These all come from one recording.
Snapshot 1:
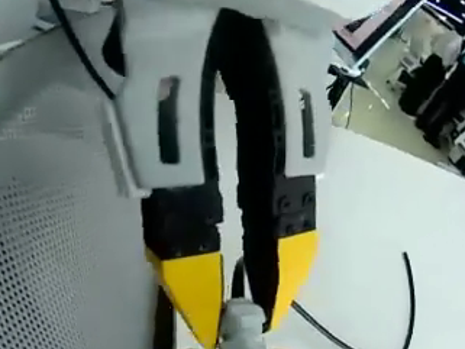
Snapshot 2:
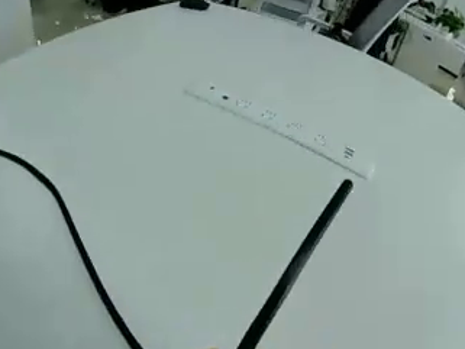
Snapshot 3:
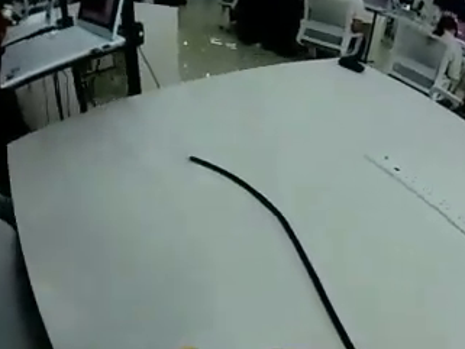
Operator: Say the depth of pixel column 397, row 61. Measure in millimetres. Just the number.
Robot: 2052
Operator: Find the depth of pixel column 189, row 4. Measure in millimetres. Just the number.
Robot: 5183
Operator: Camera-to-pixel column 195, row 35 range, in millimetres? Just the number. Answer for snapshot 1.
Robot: 89
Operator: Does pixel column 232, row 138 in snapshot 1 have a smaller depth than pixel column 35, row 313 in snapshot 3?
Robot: nope
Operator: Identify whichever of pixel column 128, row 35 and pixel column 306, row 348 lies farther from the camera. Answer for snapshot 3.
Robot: pixel column 128, row 35
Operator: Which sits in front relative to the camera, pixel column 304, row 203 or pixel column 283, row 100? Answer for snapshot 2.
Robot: pixel column 304, row 203
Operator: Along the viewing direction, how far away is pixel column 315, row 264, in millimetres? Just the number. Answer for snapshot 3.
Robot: 342
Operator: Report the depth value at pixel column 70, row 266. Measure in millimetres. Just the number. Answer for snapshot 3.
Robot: 316
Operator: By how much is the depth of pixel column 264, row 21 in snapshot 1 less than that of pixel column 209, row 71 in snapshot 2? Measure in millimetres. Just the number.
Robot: 414
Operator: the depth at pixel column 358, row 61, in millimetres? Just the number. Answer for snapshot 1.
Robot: 511
